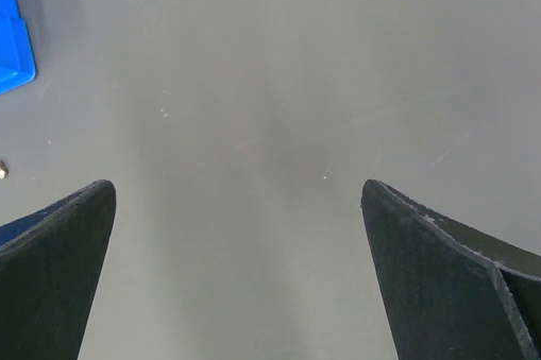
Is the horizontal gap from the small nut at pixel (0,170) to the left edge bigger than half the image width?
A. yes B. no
B
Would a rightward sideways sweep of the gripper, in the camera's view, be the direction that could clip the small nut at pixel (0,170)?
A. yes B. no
B
